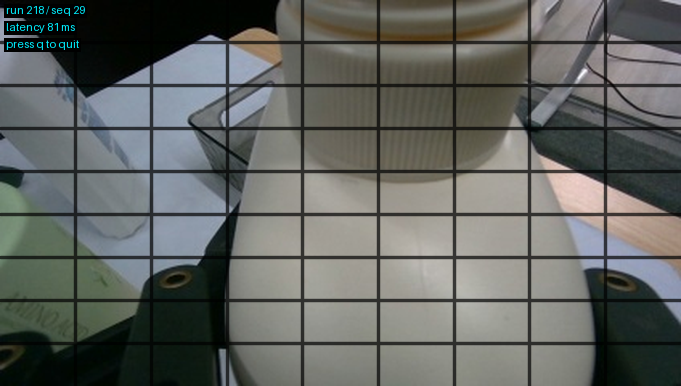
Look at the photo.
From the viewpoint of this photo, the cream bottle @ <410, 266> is 6.4 centimetres away.
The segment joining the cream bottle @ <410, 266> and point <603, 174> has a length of 150.2 centimetres.
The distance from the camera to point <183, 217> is 37.8 centimetres.
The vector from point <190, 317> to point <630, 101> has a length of 193.9 centimetres.
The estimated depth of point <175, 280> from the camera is 7.7 centimetres.
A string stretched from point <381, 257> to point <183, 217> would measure 35.9 centimetres.
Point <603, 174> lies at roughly 123.8 centimetres from the camera.
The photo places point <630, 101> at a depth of 147.2 centimetres.
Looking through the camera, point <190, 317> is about 6.5 centimetres away.
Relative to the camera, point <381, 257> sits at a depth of 6.5 centimetres.
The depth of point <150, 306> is 6.7 centimetres.
